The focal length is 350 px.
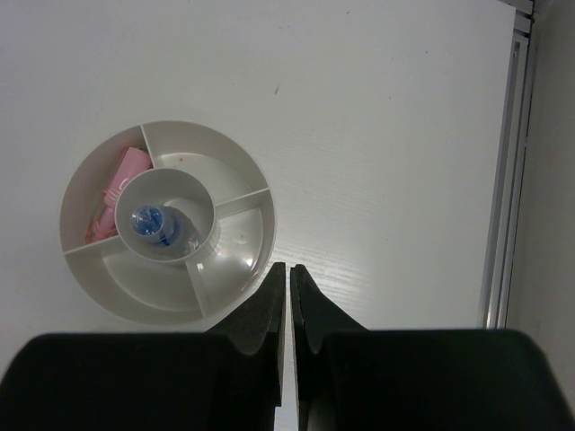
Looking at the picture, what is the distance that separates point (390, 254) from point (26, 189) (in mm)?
354

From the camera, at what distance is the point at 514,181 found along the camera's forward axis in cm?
43.4

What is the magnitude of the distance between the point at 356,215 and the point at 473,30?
286 mm

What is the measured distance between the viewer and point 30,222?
31.4 cm

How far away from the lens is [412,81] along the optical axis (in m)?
0.41

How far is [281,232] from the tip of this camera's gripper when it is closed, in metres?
0.21

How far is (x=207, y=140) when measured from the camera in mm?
273

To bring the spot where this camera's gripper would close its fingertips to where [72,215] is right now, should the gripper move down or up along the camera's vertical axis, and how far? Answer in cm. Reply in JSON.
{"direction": "up", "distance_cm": 2.5}

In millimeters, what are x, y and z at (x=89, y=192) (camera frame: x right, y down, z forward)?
(-151, -20, 258)

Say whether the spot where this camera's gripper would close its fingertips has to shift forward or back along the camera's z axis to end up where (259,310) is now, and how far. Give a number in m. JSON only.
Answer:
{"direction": "back", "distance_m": 0.057}

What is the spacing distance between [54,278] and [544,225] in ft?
1.69

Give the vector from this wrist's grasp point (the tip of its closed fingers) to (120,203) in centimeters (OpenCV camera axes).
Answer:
(-10.6, -3.2, 7.2)

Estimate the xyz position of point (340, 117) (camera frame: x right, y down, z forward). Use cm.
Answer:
(5.0, -11.2, 38.5)

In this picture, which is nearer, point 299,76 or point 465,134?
point 299,76

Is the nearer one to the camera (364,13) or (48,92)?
(48,92)

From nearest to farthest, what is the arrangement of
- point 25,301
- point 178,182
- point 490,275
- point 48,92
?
point 178,182 < point 25,301 < point 48,92 < point 490,275

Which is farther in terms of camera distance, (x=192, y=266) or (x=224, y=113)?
(x=224, y=113)

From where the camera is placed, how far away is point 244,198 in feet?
0.85

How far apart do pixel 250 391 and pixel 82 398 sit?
2.4cm

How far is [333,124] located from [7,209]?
0.32 meters

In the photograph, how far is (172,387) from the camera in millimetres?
30

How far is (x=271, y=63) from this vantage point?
379 millimetres

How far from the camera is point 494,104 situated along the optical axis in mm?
424

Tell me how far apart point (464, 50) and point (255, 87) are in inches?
10.39

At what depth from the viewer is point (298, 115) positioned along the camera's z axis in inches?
14.81

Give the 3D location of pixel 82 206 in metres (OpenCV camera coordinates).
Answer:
(-0.154, -0.009, 0.254)

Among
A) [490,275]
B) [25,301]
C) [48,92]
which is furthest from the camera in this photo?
[490,275]
